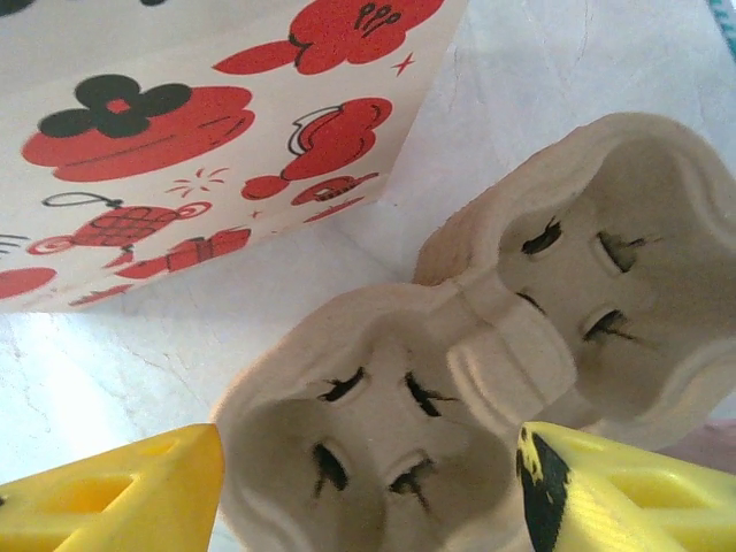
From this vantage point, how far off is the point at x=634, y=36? Around 343 mm.
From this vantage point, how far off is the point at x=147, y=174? Around 138 mm.
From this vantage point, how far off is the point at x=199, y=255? Around 261 mm.
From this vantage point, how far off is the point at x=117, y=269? Around 225 mm.
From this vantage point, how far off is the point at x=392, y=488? Around 180 mm.
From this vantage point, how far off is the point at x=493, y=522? Around 151 mm.
